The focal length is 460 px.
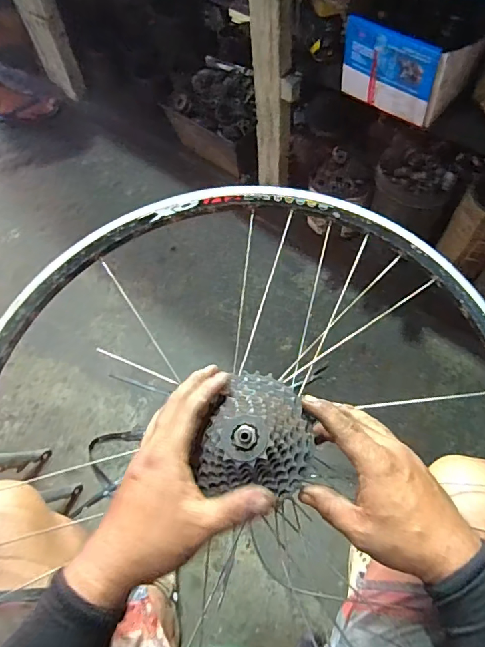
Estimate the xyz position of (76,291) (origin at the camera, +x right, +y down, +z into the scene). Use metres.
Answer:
(-0.404, -0.083, 1.207)

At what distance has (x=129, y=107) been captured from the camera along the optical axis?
4.932ft

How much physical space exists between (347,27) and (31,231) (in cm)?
99.4

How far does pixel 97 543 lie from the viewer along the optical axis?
37.1 cm

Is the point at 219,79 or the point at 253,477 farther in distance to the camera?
the point at 219,79

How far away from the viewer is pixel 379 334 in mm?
1122

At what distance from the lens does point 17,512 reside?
0.491 metres

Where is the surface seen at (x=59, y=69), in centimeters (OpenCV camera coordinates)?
(-51.6, -73.0, 137.3)

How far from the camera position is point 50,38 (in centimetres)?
129.4

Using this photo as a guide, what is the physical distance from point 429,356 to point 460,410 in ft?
0.468

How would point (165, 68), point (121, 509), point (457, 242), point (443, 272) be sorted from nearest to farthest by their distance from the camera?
point (121, 509) < point (443, 272) < point (457, 242) < point (165, 68)

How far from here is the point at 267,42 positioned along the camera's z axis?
2.738 feet

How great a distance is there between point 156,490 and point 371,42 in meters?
0.745

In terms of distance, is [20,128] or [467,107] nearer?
[467,107]

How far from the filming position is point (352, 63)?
796 mm

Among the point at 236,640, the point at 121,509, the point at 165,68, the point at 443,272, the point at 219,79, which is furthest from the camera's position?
the point at 165,68

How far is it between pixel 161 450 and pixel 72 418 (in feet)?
2.497

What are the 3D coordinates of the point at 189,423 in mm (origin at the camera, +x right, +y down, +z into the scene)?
(-42, 82, 395)

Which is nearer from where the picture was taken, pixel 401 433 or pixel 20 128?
pixel 401 433

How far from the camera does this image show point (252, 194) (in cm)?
53.2

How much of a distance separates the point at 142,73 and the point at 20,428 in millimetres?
1084

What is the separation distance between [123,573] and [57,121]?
152.0 cm

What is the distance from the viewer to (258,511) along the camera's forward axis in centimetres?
36.1
